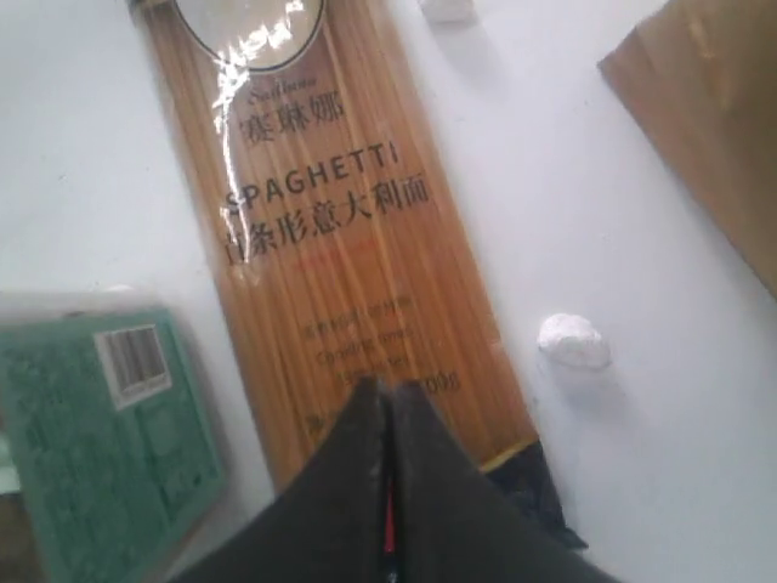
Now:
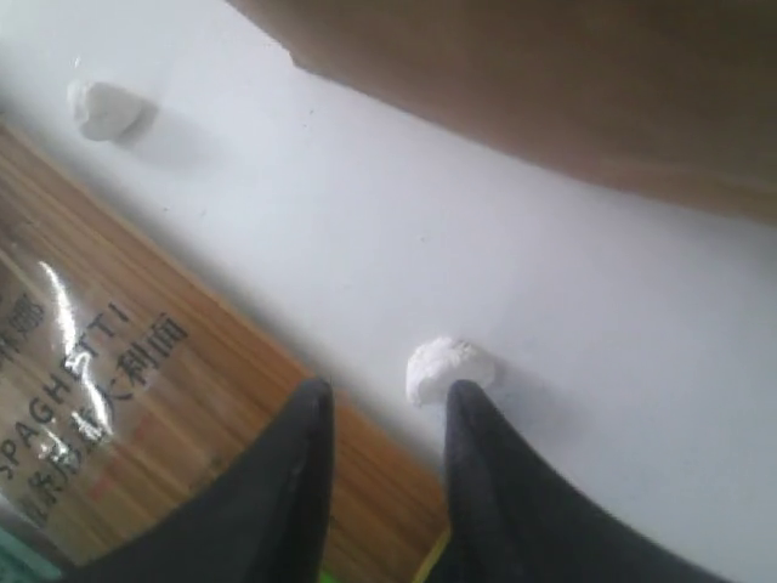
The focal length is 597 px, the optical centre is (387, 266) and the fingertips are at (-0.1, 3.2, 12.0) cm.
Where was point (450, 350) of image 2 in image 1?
[583, 329]
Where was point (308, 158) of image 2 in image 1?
[563, 133]
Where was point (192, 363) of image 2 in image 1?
[421, 222]
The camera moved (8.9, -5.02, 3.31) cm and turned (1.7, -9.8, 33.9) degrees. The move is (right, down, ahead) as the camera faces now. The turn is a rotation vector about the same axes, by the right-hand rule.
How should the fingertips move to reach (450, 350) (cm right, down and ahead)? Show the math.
Same point in image 1: (583, 329)
Lens distortion: small
With the camera's turn undone = (583, 329) rotated by (-1.7, 9.8, -33.9) degrees = (706, 191)
Disparity in x = 706 - 450 = 256 px
Pixels from centre = 706 - 387 = 319 px
Depth = (focal length * move right - pixels from centre * move ahead) / disparity = (597 * 8.9 - 319 * 3.31) / 256 = (5313.3 - 1055.89) / 256 = 4257.41 / 256 = 16.6 cm
Right of the camera = (x - centre x) * depth / focal length = (450 - 387) * 16.6 / 597 = 1.8 cm
Down from the camera = (y - centre y) * depth / focal length = (350 - 266) * 16.6 / 597 = 2.3 cm
Offset = (right, down, depth) - fingertips = (1.8, 2.3, 16.6) - (-0.1, 3.2, 12.0) = (1.9, -0.9, 4.6) cm
Between the fingers? no
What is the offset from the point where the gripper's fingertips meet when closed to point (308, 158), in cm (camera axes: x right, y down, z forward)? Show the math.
Same point in image 1: (563, 133)
Lens distortion: small
With the camera's turn undone = (563, 133) rotated by (-1.7, 9.8, -33.9) degrees = (566, 35)
Disparity in x = 566 - 308 = 258 px
Pixels from centre = 566 - 387 = 179 px
Depth = (focal length * move right - pixels from centre * move ahead) / disparity = (597 * 8.9 - 179 * 3.31) / 258 = (5313.3 - 592.49) / 258 = 4720.81 / 258 = 18.3 cm
Right of the camera = (x - centre x) * depth / focal length = (308 - 387) * 18.3 / 597 = -2.4 cm
Down from the camera = (y - centre y) * depth / focal length = (158 - 266) * 18.3 / 597 = -3.3 cm
Offset = (right, down, depth) - fingertips = (-2.4, -3.3, 18.3) - (-0.1, 3.2, 12.0) = (-2.3, -6.5, 6.3) cm
Between the fingers? no
